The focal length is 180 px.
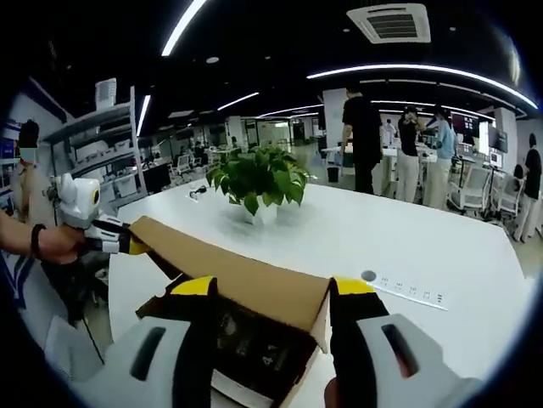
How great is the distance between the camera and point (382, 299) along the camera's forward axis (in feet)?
0.970

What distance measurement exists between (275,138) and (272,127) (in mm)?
366

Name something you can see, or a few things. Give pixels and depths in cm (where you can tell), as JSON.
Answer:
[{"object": "shoe box", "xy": [254, 353]}, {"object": "flat socket strip", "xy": [405, 289], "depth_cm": 29.6}]

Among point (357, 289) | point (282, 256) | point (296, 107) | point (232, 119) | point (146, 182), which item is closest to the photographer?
point (357, 289)

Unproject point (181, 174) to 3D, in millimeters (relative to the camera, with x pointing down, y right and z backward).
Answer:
(-807, -2791, -4939)

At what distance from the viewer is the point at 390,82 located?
10.848 ft

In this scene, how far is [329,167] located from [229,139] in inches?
152.65

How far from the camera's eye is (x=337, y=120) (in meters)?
4.932

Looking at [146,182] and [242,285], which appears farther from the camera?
[146,182]

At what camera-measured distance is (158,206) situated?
1065 millimetres

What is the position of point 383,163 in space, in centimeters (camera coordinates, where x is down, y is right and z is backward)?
(-61.2, 181.5, -247.9)

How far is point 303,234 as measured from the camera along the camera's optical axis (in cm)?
60.2

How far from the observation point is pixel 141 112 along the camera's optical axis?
356.6 centimetres

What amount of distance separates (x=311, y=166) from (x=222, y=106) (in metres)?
3.636

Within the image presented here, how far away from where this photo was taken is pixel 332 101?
15.665 ft

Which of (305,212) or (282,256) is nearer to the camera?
(282,256)

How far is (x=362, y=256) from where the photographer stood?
44.7 centimetres

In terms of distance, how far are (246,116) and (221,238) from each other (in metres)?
6.178
